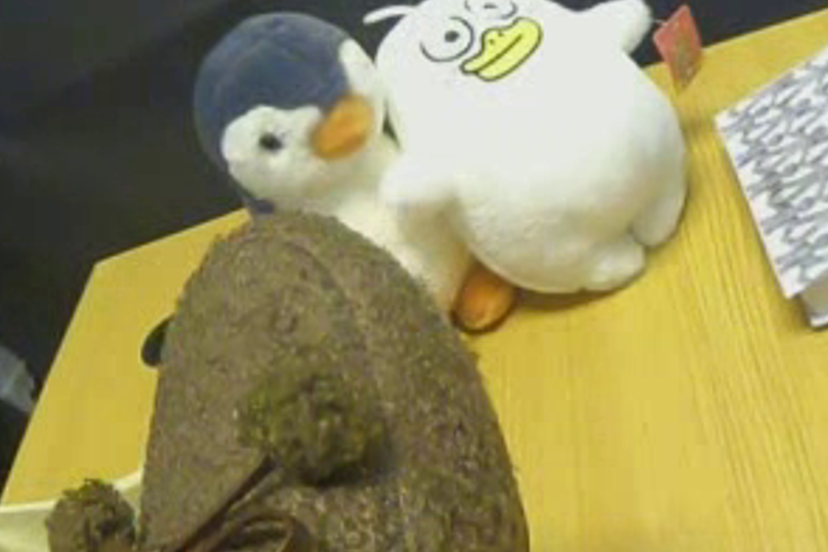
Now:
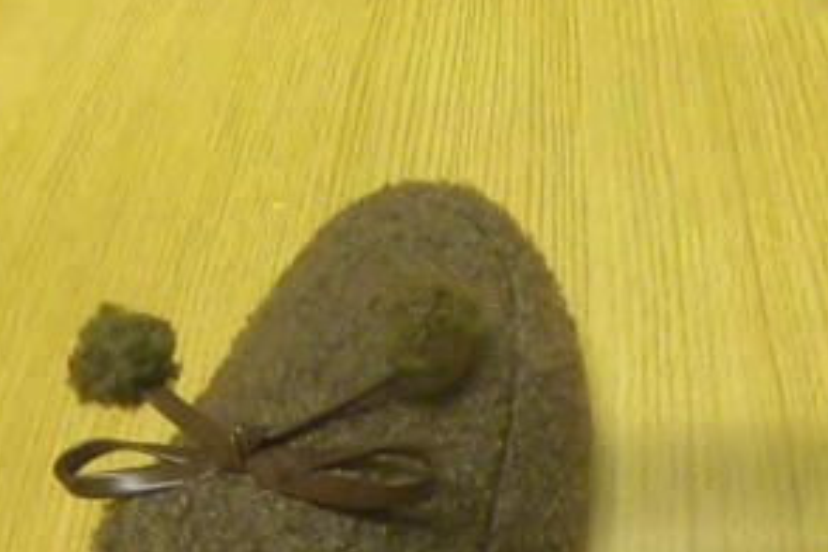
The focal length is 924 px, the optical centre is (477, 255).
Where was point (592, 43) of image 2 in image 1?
out of view
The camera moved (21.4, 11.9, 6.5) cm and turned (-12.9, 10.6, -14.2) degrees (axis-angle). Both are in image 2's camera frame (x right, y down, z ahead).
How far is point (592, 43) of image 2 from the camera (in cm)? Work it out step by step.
Same point in image 1: out of view, so can't triangulate
Estimated depth: about 32.1 cm
